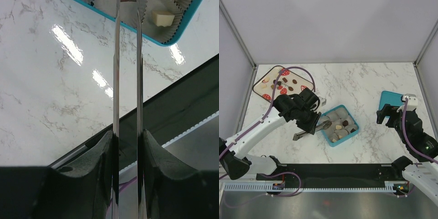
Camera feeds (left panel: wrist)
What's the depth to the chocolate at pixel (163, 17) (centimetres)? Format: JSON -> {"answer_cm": 25}
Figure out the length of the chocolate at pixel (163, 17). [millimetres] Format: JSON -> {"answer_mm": 31}
